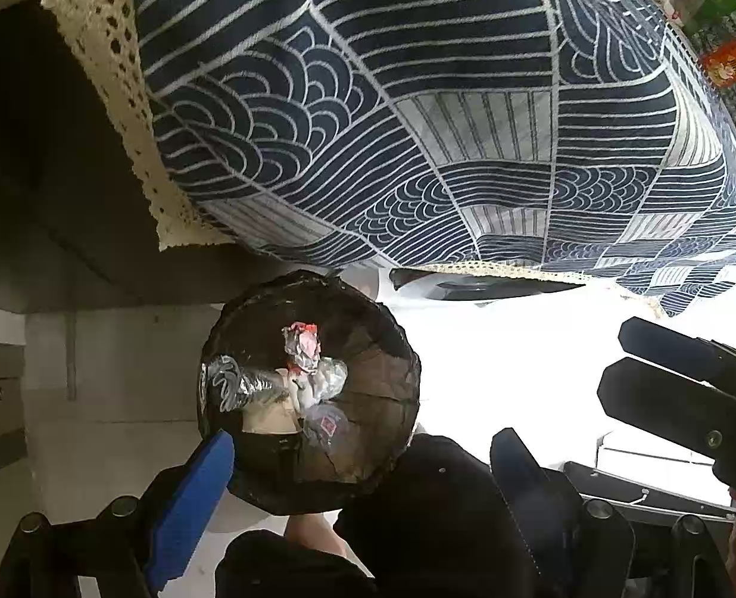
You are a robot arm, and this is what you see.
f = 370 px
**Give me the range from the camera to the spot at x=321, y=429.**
41 cm

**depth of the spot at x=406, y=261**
34 cm

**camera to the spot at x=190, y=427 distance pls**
75 cm

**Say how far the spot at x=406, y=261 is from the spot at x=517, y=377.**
94 cm

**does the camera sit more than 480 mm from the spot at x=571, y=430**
yes

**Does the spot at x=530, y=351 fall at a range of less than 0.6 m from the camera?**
no

